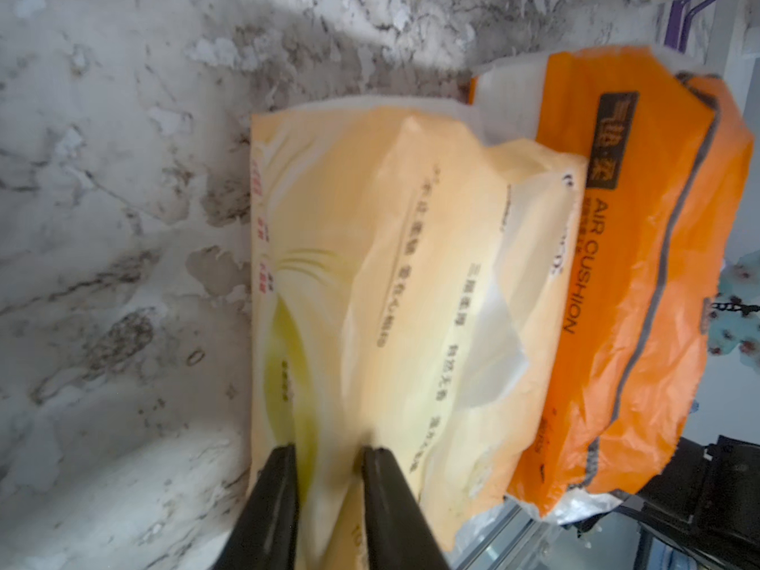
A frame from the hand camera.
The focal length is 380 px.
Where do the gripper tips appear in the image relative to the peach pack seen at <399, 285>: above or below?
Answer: In the image, the gripper tips are below the peach pack seen at <399, 285>.
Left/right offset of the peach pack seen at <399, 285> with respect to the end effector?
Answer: Roughly 0.013 m right.
